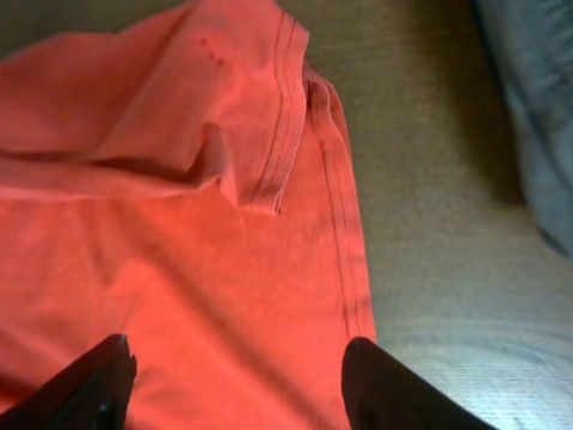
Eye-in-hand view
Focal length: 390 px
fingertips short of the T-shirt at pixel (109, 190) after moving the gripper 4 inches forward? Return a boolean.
true

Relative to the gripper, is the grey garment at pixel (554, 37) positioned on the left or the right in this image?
right

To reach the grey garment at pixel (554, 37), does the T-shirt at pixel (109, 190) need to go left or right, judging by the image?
right

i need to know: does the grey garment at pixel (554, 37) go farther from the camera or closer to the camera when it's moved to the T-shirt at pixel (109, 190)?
farther

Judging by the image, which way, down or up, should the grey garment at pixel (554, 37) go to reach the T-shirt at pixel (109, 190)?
down

